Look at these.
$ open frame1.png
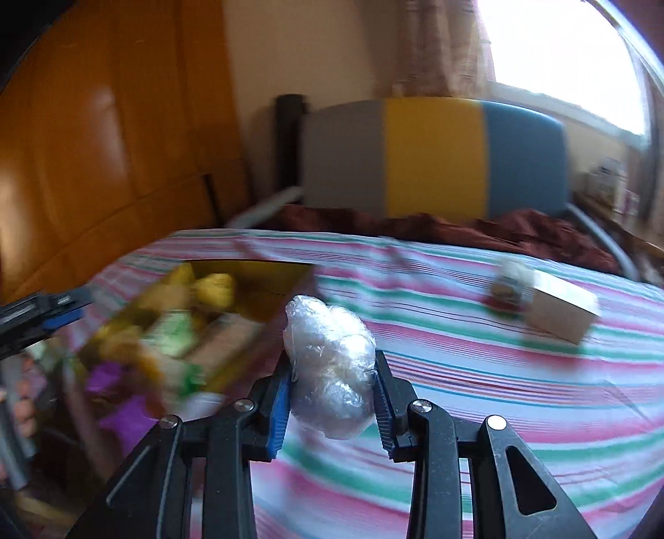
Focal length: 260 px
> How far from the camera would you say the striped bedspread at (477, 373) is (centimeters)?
About 20 centimetres.
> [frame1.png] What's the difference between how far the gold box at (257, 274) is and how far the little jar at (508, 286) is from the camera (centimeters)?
About 8 centimetres.
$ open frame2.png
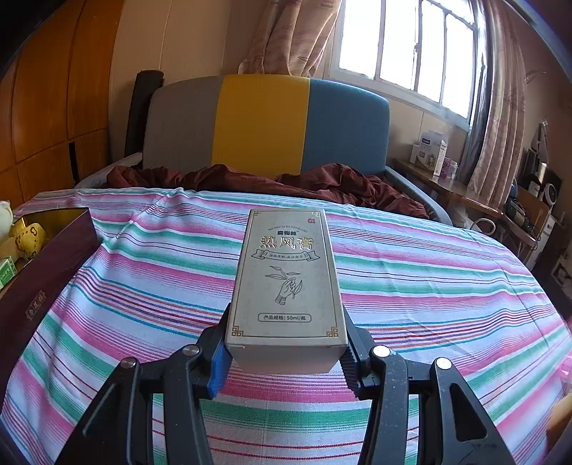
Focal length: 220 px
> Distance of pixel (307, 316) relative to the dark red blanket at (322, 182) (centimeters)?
About 47 centimetres.
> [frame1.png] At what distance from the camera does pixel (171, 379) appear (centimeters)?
About 18 centimetres.
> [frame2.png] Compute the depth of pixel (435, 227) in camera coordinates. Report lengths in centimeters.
About 39 centimetres.
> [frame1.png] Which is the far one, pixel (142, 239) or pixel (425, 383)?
Pixel (142, 239).
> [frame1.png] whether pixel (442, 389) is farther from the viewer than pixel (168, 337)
No.
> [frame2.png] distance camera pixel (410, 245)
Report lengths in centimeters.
About 31 centimetres.
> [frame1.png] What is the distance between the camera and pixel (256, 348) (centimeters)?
About 19 centimetres.
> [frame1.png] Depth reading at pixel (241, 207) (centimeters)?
About 136 centimetres.
